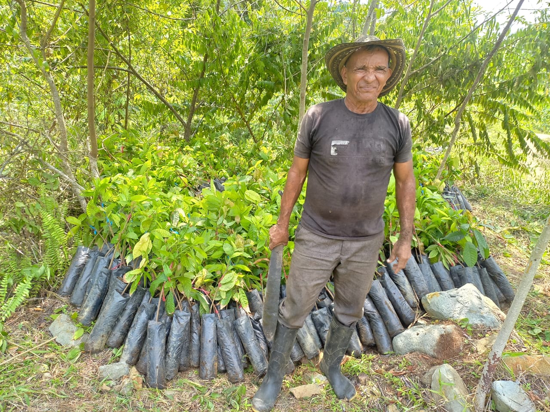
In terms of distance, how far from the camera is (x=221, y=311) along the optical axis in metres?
2.36

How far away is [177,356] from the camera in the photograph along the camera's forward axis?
7.23 ft

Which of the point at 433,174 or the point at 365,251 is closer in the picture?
the point at 365,251

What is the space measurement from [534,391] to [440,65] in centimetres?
349

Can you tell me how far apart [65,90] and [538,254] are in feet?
15.4

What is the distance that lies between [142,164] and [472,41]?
3812 mm

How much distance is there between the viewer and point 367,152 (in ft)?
5.75

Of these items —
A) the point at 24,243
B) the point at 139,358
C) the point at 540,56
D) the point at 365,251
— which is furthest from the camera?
the point at 540,56

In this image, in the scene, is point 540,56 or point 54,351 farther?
point 540,56

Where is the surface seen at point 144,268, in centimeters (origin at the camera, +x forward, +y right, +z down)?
(253, -90, 43)

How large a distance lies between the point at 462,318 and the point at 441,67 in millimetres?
2949

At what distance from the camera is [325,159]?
1.78 m

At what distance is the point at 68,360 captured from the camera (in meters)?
2.25

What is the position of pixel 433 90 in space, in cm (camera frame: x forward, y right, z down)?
(470, 203, -148)

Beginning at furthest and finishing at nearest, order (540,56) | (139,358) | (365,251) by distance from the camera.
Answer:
(540,56), (139,358), (365,251)

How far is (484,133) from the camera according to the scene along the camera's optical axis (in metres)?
5.24

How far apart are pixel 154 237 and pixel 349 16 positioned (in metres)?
3.09

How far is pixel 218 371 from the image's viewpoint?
2.30 meters

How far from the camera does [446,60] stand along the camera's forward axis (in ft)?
13.5

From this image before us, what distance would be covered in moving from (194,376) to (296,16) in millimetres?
4218

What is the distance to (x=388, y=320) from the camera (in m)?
2.55

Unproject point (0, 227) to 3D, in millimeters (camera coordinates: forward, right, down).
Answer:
(2760, -2069, 160)
